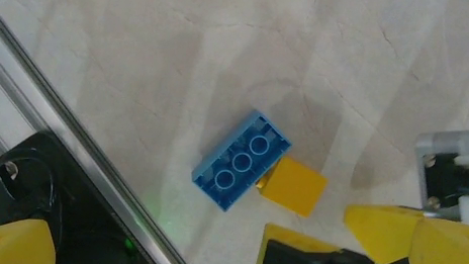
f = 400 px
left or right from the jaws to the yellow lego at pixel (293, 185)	Right
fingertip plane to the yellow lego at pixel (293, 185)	5.8 in
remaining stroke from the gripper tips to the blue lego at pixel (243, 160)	5.8 in
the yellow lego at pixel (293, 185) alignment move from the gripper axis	Right: 1.7 in, then down: 4.2 in
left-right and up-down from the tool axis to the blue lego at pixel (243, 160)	Right: 0.4 in, then down: 3.3 in
